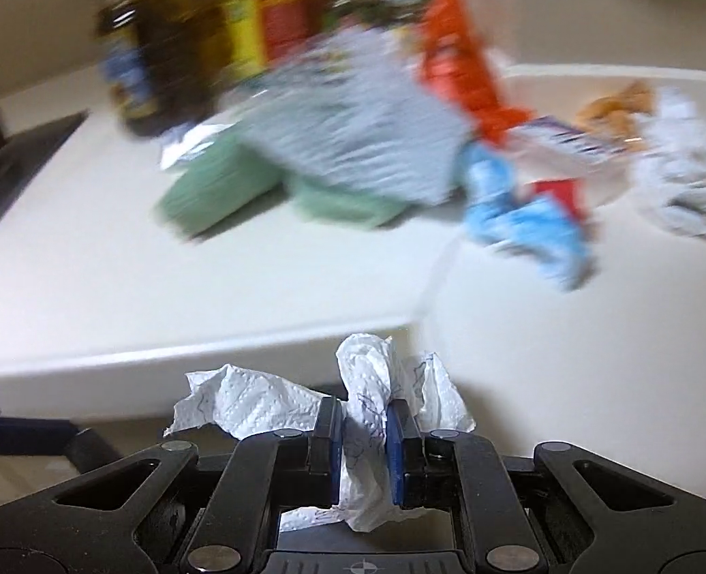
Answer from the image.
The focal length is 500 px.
lens-to-spot at pixel column 6, row 430 distance - 18.5 cm.
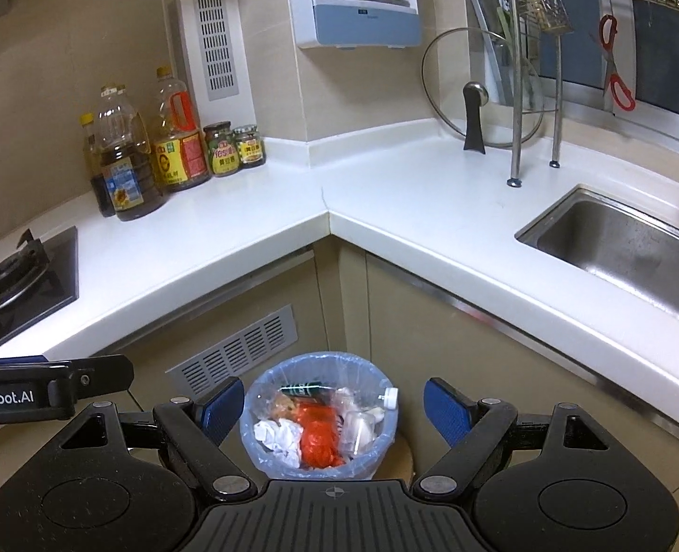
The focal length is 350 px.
lens-to-spot at pixel column 81, row 212 distance - 70.1 cm.
